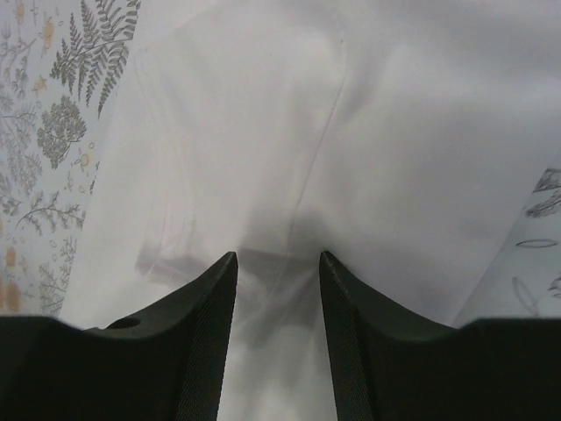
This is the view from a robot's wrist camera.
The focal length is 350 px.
The approach depth from the fingertips to the white cloth at (x=380, y=133) is about 38 mm.
With respect to the gripper tips, the lateral displacement of the white cloth at (x=380, y=133) is 43 mm right.
